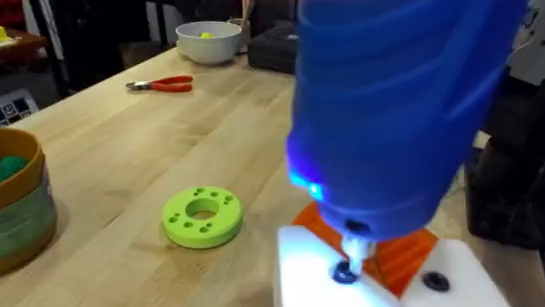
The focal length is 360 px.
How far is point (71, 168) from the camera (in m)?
0.507
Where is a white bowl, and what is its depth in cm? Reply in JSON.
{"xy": [208, 50], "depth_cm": 80.3}
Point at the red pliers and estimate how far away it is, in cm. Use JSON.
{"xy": [175, 84], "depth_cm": 74.5}
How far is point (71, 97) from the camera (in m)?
0.696
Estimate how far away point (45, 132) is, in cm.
58.6
